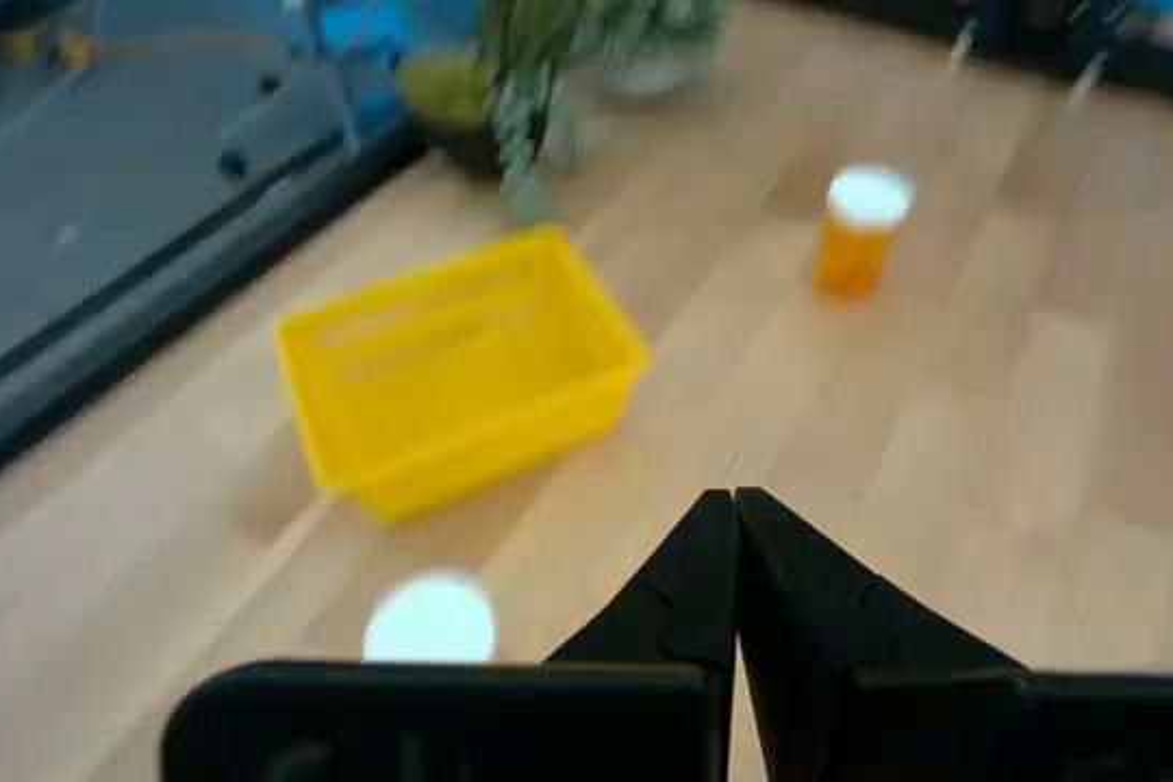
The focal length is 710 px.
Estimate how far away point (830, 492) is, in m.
0.350
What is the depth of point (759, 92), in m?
0.581
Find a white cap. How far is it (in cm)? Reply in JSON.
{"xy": [433, 617], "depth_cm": 23.9}
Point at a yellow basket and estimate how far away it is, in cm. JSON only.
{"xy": [468, 368], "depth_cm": 39.0}
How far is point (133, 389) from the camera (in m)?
0.381
